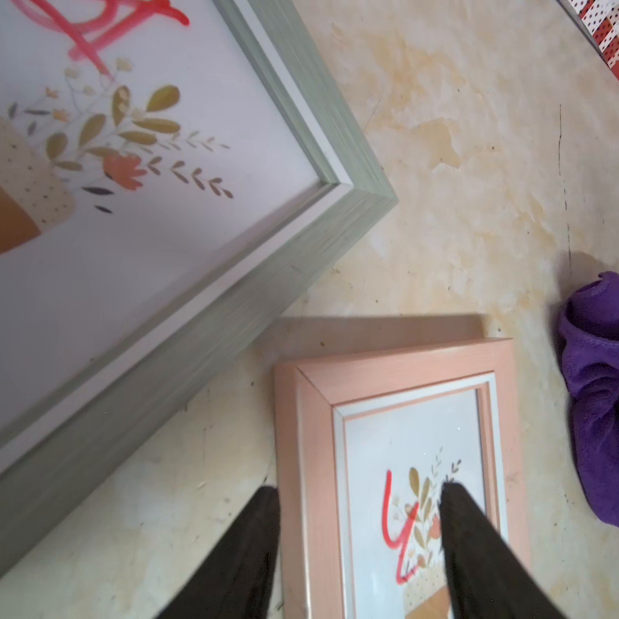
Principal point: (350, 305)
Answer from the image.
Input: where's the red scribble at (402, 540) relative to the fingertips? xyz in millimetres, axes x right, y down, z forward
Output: [23, 56, 72]
